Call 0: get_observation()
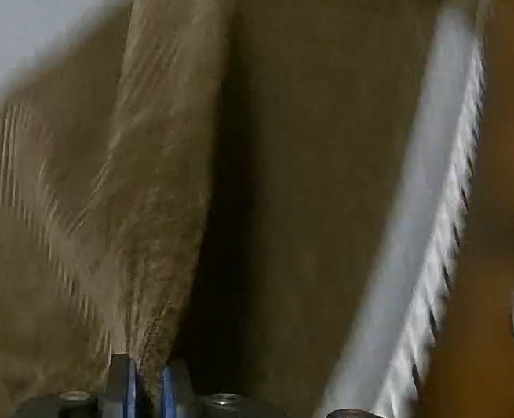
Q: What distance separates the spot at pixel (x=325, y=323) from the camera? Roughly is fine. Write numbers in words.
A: twenty-nine centimetres
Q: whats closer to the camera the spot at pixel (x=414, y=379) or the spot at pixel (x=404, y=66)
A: the spot at pixel (x=414, y=379)
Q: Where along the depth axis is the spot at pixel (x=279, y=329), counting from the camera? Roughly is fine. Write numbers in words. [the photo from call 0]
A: twenty-nine centimetres
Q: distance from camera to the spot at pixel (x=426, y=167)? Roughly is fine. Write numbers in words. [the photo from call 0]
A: thirty-seven centimetres
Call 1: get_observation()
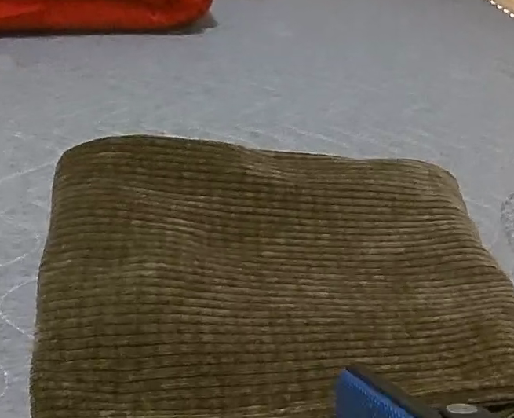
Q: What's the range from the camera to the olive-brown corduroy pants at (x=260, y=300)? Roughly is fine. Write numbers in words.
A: thirty-five centimetres
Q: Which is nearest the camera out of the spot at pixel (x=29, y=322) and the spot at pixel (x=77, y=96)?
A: the spot at pixel (x=29, y=322)
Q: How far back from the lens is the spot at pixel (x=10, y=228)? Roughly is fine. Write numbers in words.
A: forty-seven centimetres
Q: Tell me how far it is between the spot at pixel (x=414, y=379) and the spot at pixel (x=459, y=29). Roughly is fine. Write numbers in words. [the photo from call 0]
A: thirty-two centimetres
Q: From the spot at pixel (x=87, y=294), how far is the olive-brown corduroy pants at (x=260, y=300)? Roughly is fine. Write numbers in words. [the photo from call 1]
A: ten centimetres
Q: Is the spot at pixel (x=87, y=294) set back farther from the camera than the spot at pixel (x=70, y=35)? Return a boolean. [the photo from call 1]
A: false
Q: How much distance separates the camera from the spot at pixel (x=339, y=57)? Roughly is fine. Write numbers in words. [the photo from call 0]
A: forty-four centimetres
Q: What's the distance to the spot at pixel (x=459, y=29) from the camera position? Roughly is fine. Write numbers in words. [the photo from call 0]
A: forty-seven centimetres
